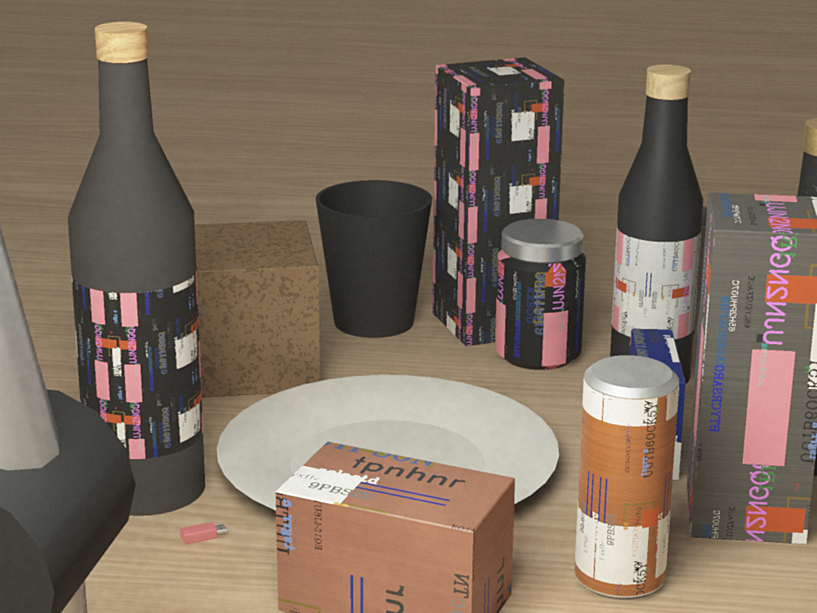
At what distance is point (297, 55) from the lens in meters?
2.196

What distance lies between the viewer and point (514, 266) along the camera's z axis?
50.80 inches

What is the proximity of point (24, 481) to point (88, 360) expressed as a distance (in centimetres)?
36.6

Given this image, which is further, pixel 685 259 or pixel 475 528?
pixel 685 259

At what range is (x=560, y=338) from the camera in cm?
130.5

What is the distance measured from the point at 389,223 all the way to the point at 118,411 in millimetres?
320

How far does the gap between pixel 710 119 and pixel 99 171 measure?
1.046m

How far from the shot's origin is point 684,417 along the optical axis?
1.243 metres

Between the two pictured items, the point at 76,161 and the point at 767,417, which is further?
the point at 76,161

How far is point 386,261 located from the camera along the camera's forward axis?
1.340 meters

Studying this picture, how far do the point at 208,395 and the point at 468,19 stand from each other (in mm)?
1225

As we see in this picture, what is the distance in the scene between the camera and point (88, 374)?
1083mm

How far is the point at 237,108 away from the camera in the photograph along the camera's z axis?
197.0cm

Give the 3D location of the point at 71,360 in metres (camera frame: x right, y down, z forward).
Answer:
(-0.253, 0.040, 1.328)

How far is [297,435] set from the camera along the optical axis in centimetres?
119.9

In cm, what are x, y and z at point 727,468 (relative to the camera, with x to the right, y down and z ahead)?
(19.2, 9.7, 106.5)

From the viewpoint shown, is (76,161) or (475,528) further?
(76,161)
